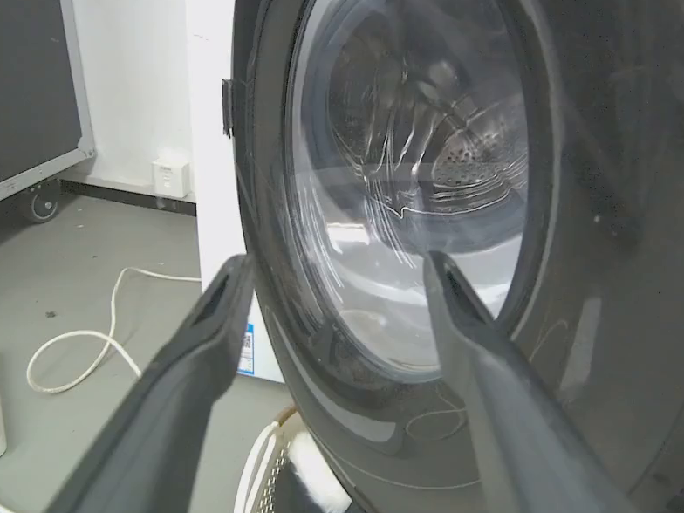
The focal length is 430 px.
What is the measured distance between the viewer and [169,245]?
1.086 metres

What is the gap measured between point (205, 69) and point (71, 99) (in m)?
0.862

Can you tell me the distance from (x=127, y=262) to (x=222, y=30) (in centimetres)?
71.4

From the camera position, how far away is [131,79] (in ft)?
3.646

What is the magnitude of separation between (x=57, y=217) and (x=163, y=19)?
0.597 m

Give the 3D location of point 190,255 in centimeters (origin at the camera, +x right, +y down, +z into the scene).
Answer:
(-37.1, -0.5, 104.8)

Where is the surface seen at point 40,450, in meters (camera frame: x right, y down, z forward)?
(-0.430, 0.277, 0.589)

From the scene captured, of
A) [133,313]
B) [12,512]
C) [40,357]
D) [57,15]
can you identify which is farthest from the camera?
[57,15]

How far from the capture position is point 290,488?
0.471 metres

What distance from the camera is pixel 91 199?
4.202 ft

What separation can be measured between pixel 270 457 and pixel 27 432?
1.342 feet

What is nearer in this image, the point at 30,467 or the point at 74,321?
the point at 30,467

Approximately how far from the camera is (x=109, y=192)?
127.4 cm

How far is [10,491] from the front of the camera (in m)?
0.537

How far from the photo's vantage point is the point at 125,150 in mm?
1209

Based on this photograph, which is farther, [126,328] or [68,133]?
[68,133]

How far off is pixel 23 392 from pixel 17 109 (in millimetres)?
656

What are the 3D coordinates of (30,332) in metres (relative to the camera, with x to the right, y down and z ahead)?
(-0.582, 0.142, 0.785)

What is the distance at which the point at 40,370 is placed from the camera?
71.2cm

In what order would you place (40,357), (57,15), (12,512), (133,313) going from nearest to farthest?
1. (12,512)
2. (40,357)
3. (133,313)
4. (57,15)

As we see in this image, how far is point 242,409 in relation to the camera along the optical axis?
0.676 metres

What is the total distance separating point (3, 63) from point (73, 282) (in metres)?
0.485
